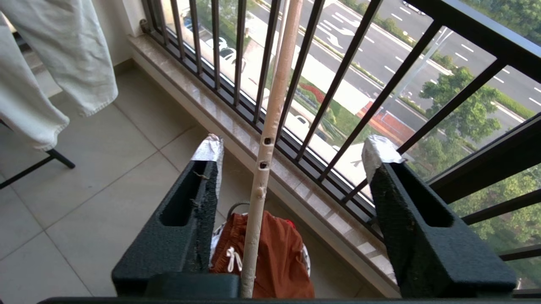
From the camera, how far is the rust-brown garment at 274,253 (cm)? 86.4cm
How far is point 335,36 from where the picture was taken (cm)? 66.7cm
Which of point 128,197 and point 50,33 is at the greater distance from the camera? point 128,197
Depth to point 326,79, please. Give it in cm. 78.3cm
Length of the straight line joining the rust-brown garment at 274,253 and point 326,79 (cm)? 55.6cm
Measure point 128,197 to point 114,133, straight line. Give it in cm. 39.2cm
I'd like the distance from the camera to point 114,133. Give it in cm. 146.7cm
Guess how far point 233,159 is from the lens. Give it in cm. 144.3cm
